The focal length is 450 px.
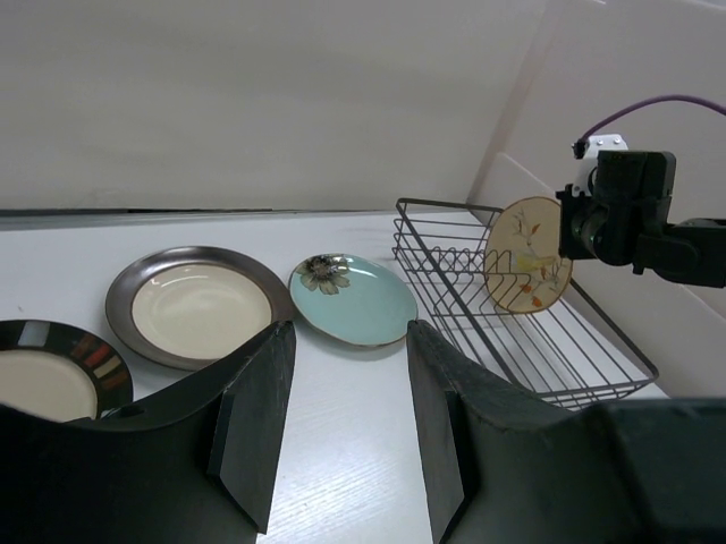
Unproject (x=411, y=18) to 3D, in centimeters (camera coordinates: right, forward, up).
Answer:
(7.5, 73.2, 43.2)

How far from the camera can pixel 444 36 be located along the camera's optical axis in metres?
0.79

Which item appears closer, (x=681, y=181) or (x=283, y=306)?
(x=283, y=306)

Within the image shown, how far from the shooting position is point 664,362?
78.6cm

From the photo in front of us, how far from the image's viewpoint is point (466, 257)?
0.90 meters

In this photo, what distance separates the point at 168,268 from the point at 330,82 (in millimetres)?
399

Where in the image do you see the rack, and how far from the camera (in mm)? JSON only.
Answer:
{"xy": [455, 265], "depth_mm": 864}

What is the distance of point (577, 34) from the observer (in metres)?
0.84

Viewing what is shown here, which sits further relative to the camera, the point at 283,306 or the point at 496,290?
the point at 496,290

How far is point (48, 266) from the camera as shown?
0.56 metres

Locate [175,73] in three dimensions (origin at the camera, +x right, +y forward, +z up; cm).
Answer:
(-26.4, 60.9, 28.4)

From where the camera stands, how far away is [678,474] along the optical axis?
30 millimetres

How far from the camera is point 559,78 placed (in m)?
0.88

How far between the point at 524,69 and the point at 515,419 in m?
1.02

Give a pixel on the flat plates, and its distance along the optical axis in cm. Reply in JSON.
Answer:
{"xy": [196, 306], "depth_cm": 57.3}

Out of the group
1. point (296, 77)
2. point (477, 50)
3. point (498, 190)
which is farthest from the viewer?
point (498, 190)

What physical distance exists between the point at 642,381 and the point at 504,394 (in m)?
0.76

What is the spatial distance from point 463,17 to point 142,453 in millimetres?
896

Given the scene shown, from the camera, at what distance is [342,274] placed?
0.71 meters
